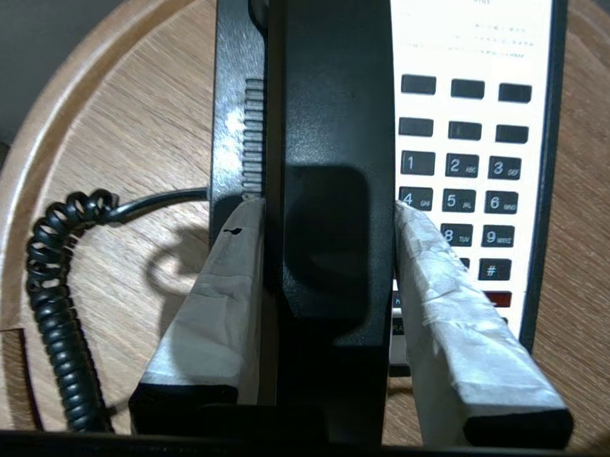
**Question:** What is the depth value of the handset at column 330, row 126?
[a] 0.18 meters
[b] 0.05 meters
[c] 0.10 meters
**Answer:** c

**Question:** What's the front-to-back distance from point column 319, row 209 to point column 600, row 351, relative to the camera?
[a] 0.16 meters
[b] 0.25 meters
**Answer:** a

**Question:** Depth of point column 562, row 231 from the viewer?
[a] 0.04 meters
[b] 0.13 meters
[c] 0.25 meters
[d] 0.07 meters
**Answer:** c

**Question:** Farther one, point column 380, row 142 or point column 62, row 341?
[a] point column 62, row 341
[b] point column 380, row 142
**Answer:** a

